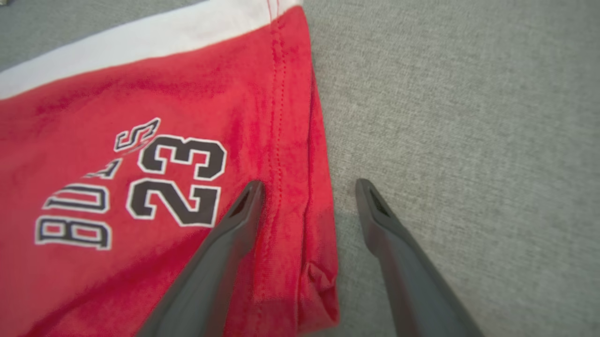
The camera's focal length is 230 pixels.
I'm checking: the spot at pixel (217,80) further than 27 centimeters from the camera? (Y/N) N
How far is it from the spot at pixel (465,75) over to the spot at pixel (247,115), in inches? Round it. about 4 inches
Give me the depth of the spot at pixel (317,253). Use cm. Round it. about 9 centimeters
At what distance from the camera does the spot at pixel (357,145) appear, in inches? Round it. about 4 inches
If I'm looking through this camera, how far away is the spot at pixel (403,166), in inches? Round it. about 4 inches
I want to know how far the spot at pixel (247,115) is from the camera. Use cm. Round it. about 10 centimeters
